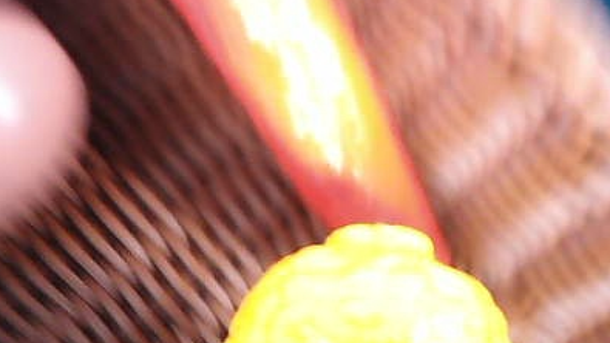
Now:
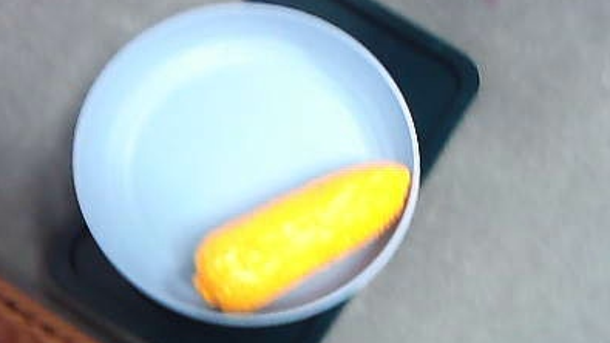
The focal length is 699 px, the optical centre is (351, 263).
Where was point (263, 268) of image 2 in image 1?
out of view
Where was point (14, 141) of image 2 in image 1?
out of view
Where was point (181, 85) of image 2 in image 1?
out of view
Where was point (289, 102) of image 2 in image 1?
out of view
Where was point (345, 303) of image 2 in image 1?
out of view
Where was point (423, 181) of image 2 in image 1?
out of view
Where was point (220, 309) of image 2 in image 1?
out of view
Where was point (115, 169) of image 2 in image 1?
out of view
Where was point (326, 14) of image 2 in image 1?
out of view
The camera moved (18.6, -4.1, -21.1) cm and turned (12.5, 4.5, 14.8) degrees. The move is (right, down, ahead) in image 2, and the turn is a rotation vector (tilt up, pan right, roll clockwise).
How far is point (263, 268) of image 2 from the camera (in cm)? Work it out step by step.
In image 1: out of view, so can't triangulate
Estimated depth ~ 38.7 cm
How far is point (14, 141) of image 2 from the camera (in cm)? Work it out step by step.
In image 1: out of view, so can't triangulate
Estimated depth ~ 44.5 cm
